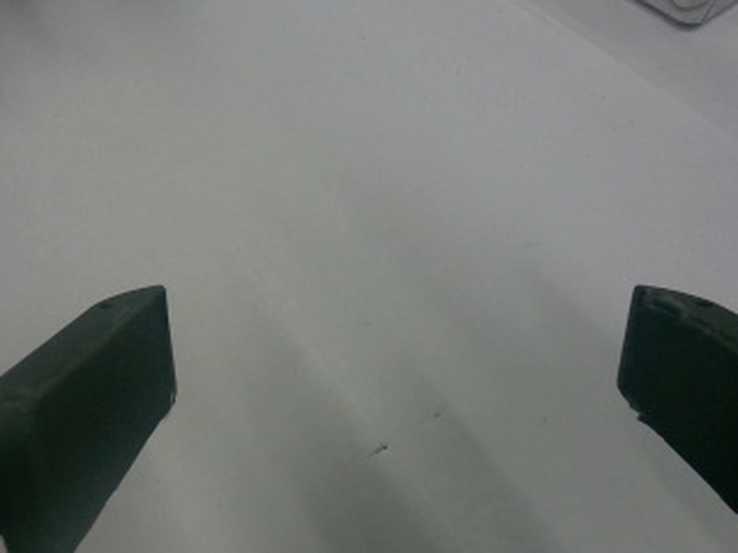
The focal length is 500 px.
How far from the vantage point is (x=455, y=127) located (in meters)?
0.192

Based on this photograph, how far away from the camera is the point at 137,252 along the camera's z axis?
166 mm

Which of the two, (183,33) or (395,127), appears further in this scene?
(183,33)

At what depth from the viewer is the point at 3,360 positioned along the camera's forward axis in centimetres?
14.8

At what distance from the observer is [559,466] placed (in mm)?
136

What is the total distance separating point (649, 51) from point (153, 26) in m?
0.216

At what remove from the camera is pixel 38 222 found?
17.1cm

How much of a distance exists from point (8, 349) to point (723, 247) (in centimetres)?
23.1

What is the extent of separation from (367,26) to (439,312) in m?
0.139

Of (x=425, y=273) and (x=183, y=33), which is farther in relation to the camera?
(x=183, y=33)

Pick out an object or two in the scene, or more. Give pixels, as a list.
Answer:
- organizer [686,12]

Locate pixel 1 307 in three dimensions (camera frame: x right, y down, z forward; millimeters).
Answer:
(-118, 10, 156)

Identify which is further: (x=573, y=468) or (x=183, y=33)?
(x=183, y=33)

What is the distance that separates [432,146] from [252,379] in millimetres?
106

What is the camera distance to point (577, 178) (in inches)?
7.13

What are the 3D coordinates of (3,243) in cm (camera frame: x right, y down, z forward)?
(-12.6, -1.2, 16.7)

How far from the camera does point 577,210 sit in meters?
0.175

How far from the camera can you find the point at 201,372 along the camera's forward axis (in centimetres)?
14.7
